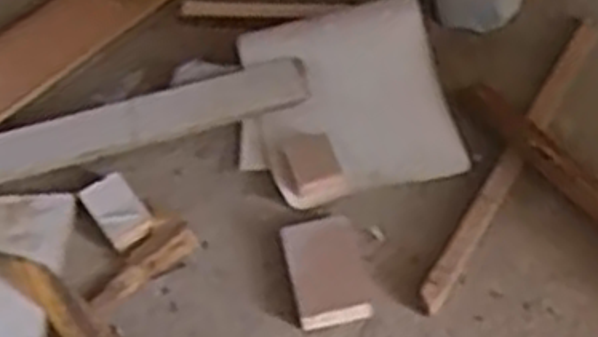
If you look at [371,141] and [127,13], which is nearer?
[371,141]

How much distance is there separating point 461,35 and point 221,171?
0.896 ft

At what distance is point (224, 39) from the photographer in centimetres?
106.8

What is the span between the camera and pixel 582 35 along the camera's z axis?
1.031 m

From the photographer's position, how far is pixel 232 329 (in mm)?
873

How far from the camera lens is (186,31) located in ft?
3.608

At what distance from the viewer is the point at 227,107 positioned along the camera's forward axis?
994 millimetres

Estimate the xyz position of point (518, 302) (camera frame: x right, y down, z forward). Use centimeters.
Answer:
(17.9, 11.0, 85.7)

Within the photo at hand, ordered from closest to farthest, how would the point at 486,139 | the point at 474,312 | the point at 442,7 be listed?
the point at 474,312
the point at 486,139
the point at 442,7

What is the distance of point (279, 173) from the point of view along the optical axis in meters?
0.968

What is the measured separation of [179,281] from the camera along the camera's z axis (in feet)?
2.982

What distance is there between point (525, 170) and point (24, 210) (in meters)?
0.440

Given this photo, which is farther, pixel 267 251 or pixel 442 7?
pixel 442 7

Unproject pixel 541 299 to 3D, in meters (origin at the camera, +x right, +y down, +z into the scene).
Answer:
(0.198, 0.107, 0.857)

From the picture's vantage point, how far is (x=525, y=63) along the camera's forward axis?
1.011 m

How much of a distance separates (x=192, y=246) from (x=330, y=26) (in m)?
0.250

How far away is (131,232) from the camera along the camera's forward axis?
3.044ft

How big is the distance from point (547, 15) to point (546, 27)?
0.062ft

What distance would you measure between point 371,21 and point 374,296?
0.913 ft

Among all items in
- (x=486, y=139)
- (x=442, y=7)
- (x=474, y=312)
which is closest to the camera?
(x=474, y=312)

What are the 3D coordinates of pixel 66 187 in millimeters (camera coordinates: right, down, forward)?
(-206, 18, 975)

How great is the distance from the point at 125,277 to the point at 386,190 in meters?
0.234

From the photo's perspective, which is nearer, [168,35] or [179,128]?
[179,128]
